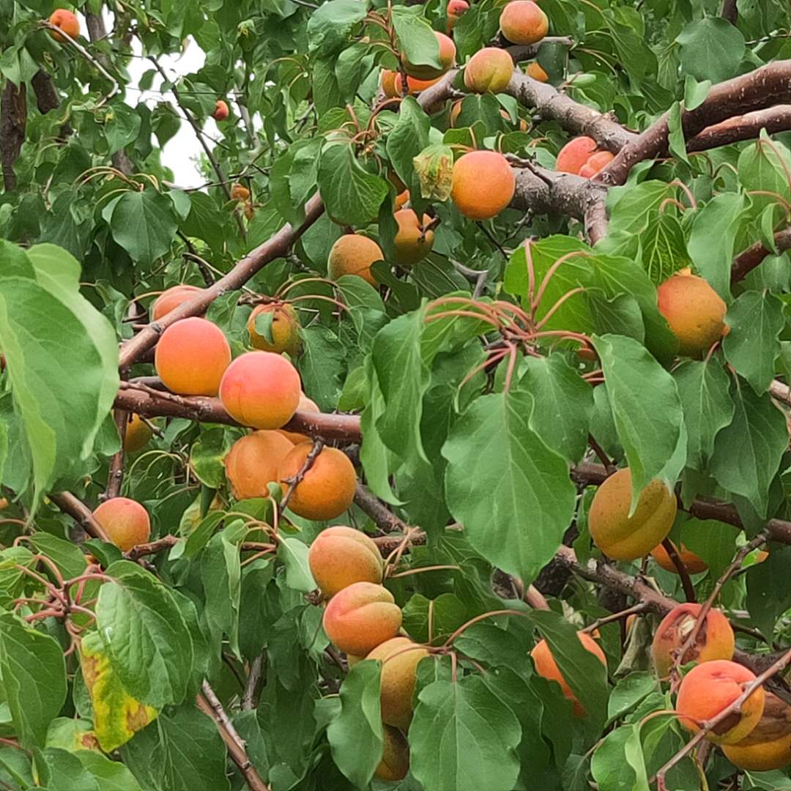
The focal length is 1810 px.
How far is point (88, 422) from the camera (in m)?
0.701
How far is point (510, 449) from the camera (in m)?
0.763
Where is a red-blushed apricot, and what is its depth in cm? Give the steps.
Position in the image: (633, 526)
Edges: (592, 537), (673, 494)
Size in the image = sqrt((673 - 592)^2 + (537 - 494)^2) = 92 px
Physical size ≈ 4.6 cm
Depth = focal length * physical size / size in the image = 1810 * 4.6 / 92 = 90.5 cm
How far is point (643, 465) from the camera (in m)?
0.774
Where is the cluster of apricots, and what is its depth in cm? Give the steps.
Position in the image: (369, 630)
Edges: (336, 526), (405, 775)
Size in the image = sqrt((405 - 336)^2 + (775 - 526)^2) = 258 px
Physical size ≈ 13.3 cm
Depth = focal length * physical size / size in the image = 1810 * 13.3 / 258 = 93.3 cm
